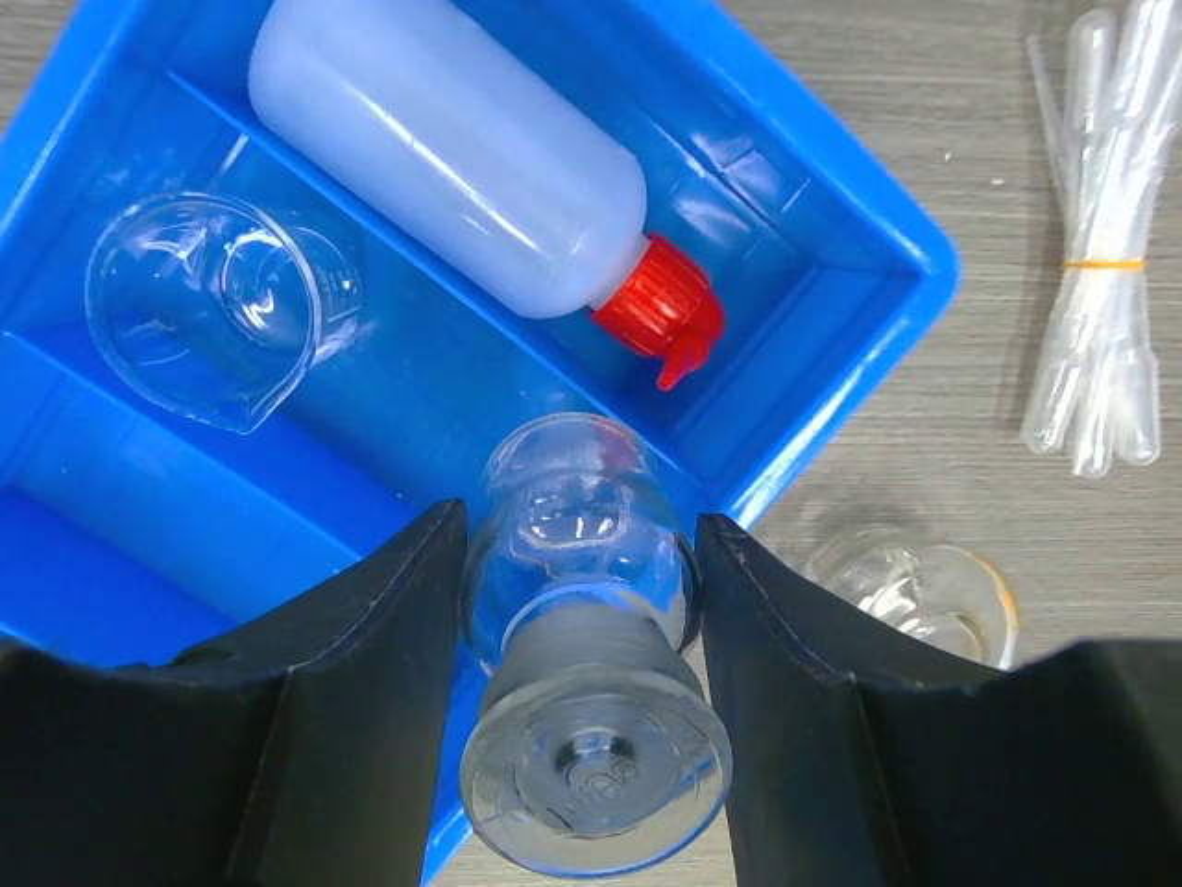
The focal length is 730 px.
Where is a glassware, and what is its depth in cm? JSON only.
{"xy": [597, 756], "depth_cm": 9.6}
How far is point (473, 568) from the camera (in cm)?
13.4
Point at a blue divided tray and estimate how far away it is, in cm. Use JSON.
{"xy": [154, 531], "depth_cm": 27.1}
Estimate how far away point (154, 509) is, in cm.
26.9
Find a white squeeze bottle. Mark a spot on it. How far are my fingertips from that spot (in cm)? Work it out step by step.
Where the fingertips would meet: pixel (580, 530), depth ≈ 14.9 cm
White squeeze bottle: pixel (392, 93), depth ≈ 18.6 cm
Ahead = object depth - fingertip depth = 18.6 - 14.9 = 3.7 cm
Right of the fingertips ≈ -4.9 cm
Down from the fingertips ≈ -10.8 cm
Total distance = √(ahead² + right² + down²) = √(3.7² + (-4.9)² + (-10.8)²) = 12.4 cm
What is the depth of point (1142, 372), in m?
0.251
